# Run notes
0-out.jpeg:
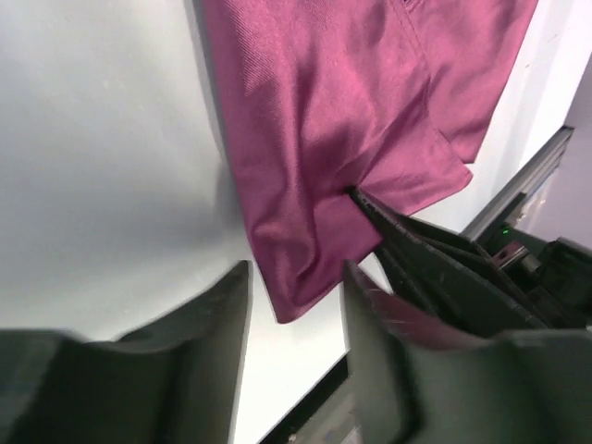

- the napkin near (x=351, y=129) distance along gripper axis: 54 mm
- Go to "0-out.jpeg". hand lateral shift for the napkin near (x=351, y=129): 27 mm to the right
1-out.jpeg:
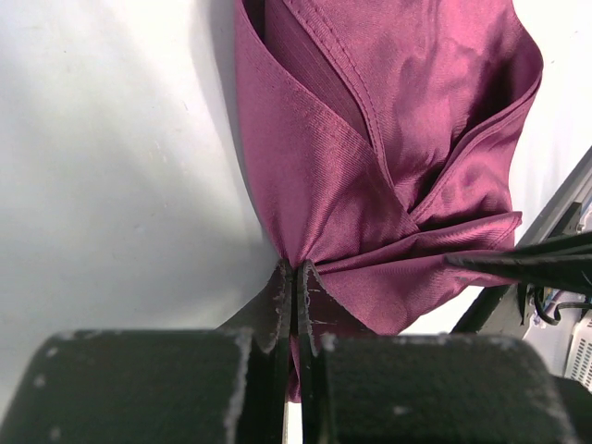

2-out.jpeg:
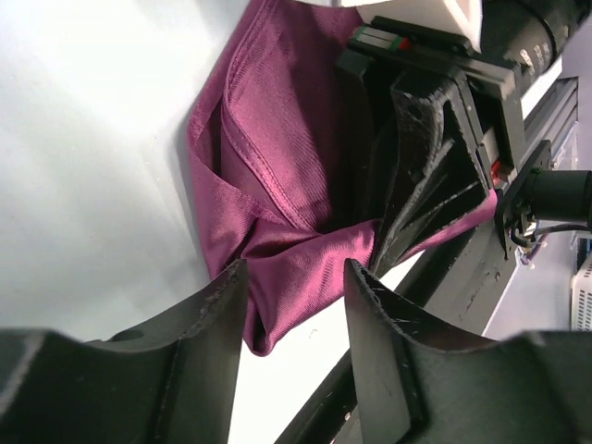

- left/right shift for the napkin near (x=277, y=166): 5 mm to the left
